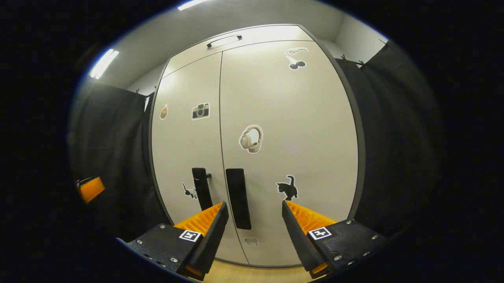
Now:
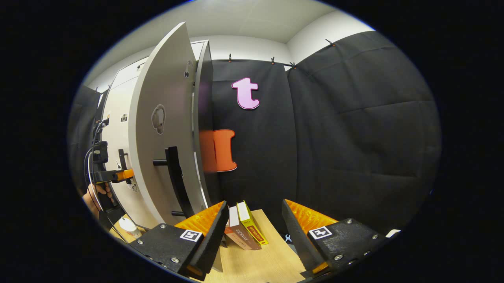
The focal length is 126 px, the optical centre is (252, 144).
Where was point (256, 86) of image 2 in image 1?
hidden
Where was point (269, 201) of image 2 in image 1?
hidden
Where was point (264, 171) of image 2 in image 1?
hidden
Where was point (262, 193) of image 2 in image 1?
hidden
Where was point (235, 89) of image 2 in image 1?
hidden
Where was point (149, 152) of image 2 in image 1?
moved
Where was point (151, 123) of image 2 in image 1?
moved
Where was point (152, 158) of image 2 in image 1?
moved
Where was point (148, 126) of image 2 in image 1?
moved
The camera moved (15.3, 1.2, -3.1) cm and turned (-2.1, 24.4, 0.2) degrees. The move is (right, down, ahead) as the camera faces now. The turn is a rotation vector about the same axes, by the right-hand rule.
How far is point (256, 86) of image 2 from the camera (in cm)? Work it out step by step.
Same point in image 1: hidden, so can't triangulate
Depth by eye ≈ 80.6 cm
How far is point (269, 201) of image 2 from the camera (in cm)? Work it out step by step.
Same point in image 1: hidden, so can't triangulate
Depth by eye ≈ 77.4 cm
